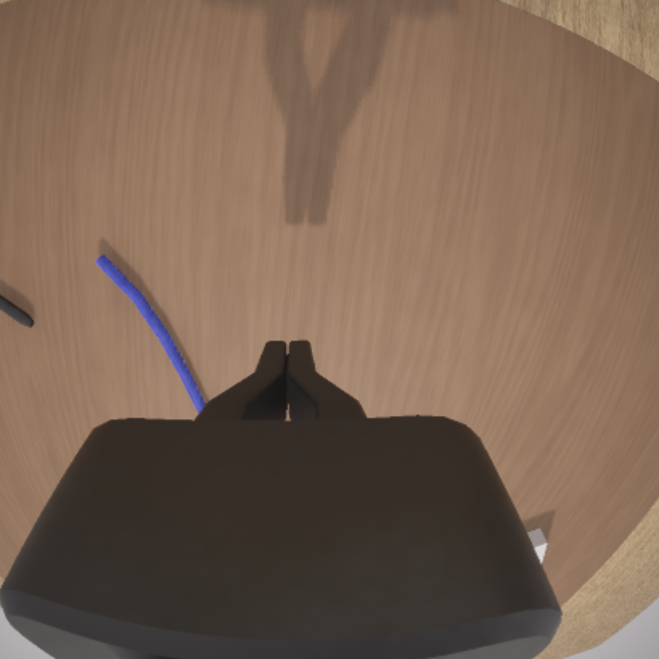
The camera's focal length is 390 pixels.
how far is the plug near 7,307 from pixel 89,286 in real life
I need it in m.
Approximately 0.064 meters.
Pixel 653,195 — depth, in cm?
Approximately 16.1 centimeters.
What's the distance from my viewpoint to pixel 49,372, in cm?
Approximately 20.0 centimeters.
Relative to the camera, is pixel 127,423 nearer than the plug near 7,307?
Yes.
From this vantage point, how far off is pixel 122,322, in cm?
Approximately 18.8 centimeters.
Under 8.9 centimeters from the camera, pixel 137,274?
No.
